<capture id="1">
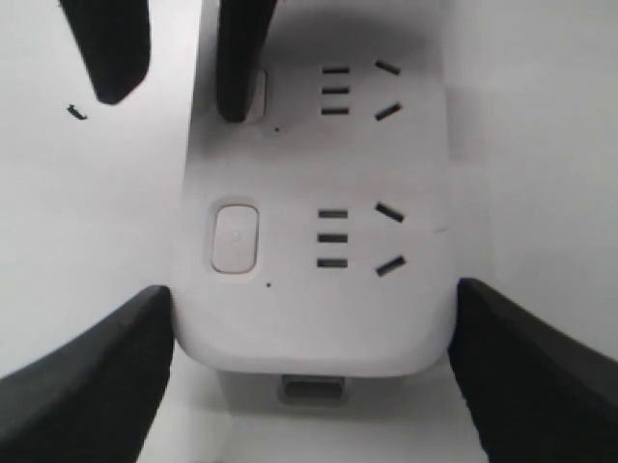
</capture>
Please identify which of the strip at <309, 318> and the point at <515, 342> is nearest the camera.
point at <515, 342>

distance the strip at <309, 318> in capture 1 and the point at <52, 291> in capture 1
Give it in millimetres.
89

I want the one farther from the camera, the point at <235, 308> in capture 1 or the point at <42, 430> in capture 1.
point at <235, 308> in capture 1

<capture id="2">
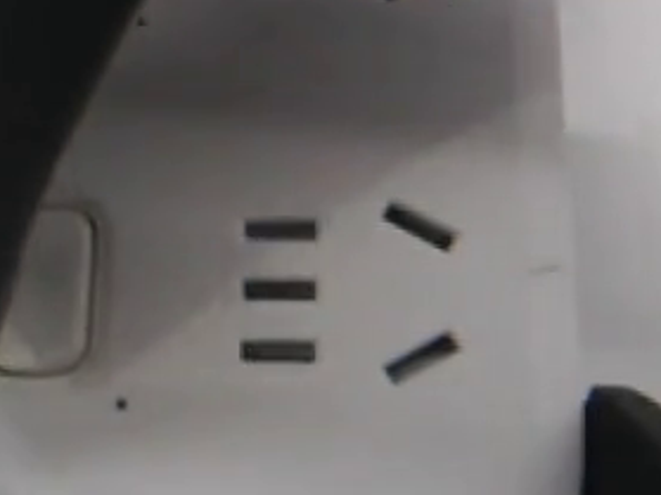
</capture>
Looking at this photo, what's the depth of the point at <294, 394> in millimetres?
112

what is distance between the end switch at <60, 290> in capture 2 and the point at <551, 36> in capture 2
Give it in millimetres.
57

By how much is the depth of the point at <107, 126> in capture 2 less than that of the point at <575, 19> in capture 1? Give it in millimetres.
44

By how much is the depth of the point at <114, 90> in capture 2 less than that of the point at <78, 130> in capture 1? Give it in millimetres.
43

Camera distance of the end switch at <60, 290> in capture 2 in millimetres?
115

